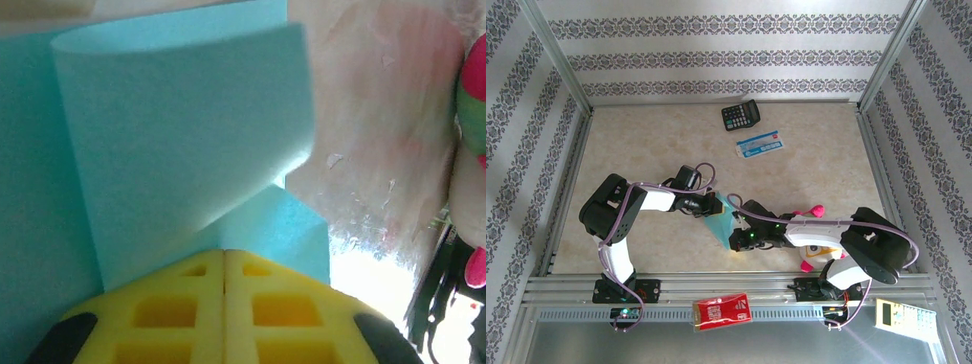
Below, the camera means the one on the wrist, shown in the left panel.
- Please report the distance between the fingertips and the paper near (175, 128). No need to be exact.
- Around 4 cm to the paper near (175, 128).
